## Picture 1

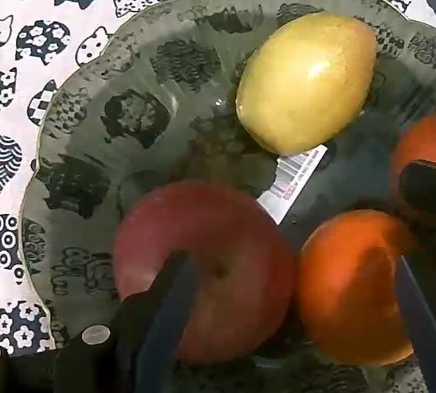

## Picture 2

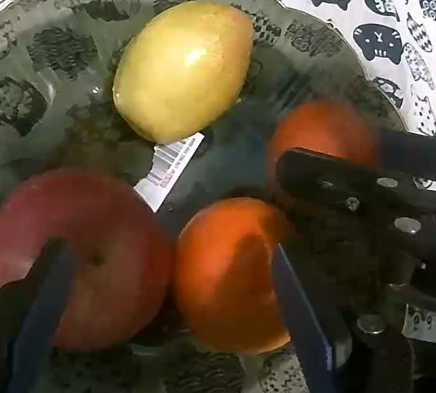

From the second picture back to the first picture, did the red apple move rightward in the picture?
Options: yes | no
yes
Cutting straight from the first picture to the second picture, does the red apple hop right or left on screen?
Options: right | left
left
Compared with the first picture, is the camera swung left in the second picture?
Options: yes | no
no
